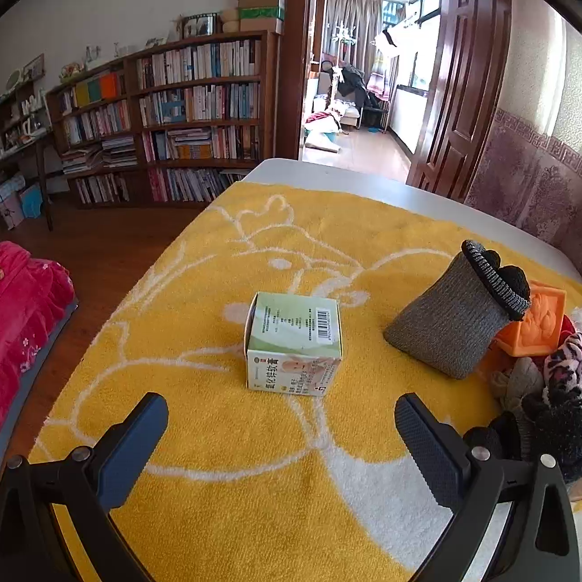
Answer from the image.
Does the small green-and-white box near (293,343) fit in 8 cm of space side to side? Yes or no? Yes
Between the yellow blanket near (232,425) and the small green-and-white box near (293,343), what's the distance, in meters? 0.064 m or so.
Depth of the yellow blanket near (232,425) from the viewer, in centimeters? Estimated at 15.4 cm.
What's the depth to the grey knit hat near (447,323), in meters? I'd say 0.163 m.
